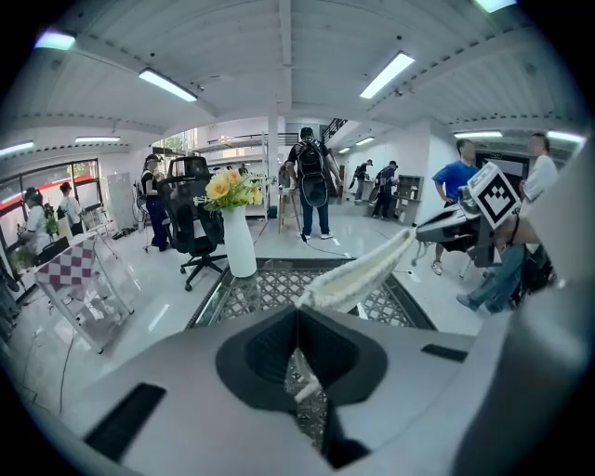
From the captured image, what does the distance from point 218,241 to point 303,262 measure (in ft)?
3.421

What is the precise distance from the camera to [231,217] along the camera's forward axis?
37.4cm

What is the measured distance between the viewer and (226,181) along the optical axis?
0.923ft

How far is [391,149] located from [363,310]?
530.3cm

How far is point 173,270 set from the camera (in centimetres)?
145.0

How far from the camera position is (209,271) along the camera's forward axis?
4.796 feet

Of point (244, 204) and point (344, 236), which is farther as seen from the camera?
point (344, 236)

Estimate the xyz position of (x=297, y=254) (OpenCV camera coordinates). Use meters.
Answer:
(0.013, 0.244, 1.937)

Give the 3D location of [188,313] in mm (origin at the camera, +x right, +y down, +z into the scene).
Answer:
(-941, 674, 954)

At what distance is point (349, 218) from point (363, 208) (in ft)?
2.525

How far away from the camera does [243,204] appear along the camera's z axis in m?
0.380

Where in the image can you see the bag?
[358,274]

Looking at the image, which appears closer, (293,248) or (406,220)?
(293,248)

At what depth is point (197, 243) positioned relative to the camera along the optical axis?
1.086 m

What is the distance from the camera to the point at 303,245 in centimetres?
216.9

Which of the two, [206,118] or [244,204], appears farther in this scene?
[206,118]

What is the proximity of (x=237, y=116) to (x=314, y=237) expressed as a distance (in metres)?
3.651

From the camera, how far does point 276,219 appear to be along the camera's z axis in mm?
3392
